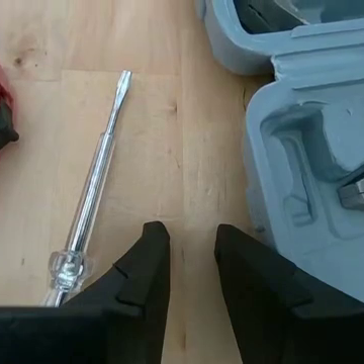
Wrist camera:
Question: Tell me the depth offset from the surface at (133,334) to the surface at (204,59).
Answer: 3.1 inches

Question: what is distance between the surface at (204,59) and the surface at (201,246)
Answer: 2.7 inches

Question: I want to know how far the surface at (197,78) is from the camera.
Answer: 4.8 inches

Question: From this vantage point, how far off is the surface at (264,80)?
Answer: 5.0 inches

Question: Could you estimate how far the surface at (150,148) is from the camera?
Answer: 4.5 inches

Question: Now find how far the surface at (133,334) is from the surface at (264,80).
Answer: 4.2 inches

Question: Where along the depth axis is the surface at (201,246), counting from the camera?
Answer: 4.3 inches

Question: So how far is the surface at (150,148) from the surface at (60,199)?
Answer: 1.4 inches

